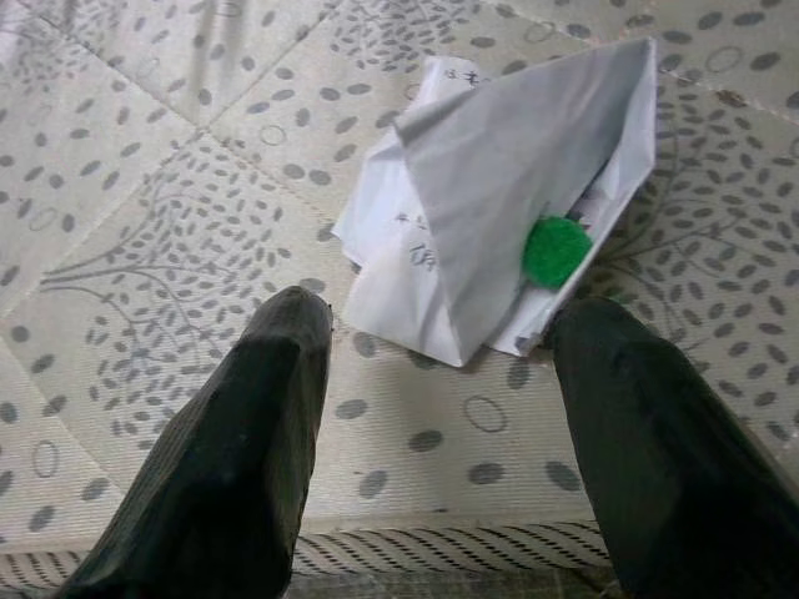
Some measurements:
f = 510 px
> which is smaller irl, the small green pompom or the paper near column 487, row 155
small green pompom
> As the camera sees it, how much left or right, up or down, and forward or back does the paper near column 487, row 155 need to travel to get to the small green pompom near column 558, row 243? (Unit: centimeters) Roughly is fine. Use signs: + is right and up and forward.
2, -2, 1
